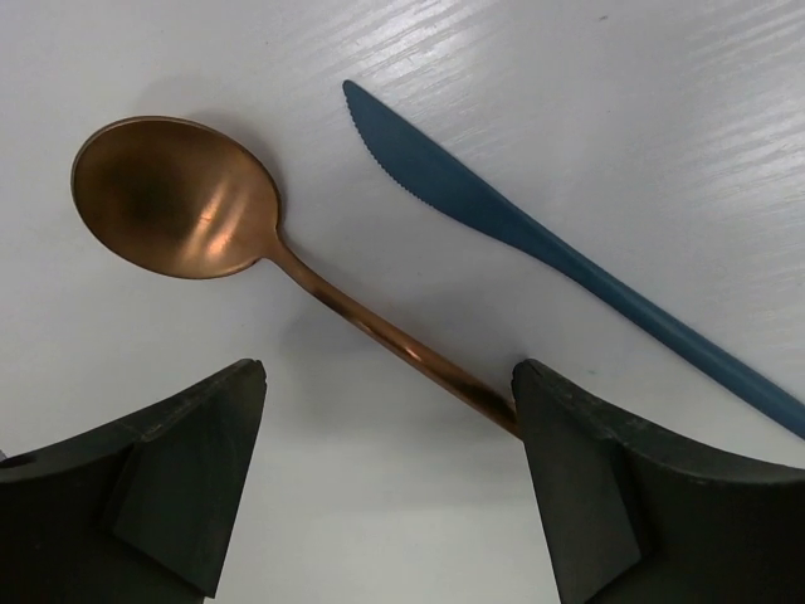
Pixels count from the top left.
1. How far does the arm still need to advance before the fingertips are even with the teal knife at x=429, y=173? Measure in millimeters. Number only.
25
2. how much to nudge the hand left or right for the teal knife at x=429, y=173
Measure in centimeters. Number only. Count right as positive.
1.2
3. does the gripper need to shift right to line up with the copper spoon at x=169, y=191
no
